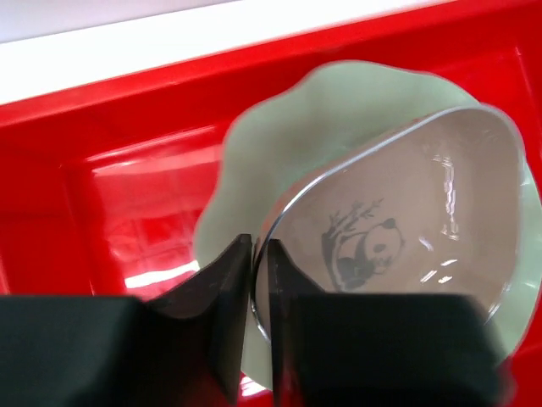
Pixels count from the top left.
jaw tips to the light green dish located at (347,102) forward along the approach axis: 0.11 m
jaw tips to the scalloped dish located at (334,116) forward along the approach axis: 0.10 m
